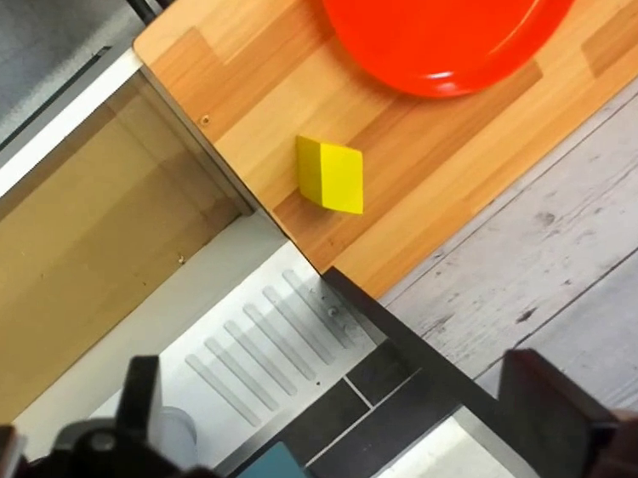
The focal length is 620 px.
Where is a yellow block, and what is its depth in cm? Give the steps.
Location: (333, 176)
Endpoints: (328, 142), (329, 210)
Size in pixels = √((329 − 328)² + (210 − 142)²) = 68 px
Real size ≈ 4.2 cm
Depth = focal length × real size ÷ size in pixels = 620 × 4.2 ÷ 68 = 38.3 cm
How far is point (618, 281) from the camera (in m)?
0.35
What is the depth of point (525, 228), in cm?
41.9
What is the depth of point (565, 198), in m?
0.41
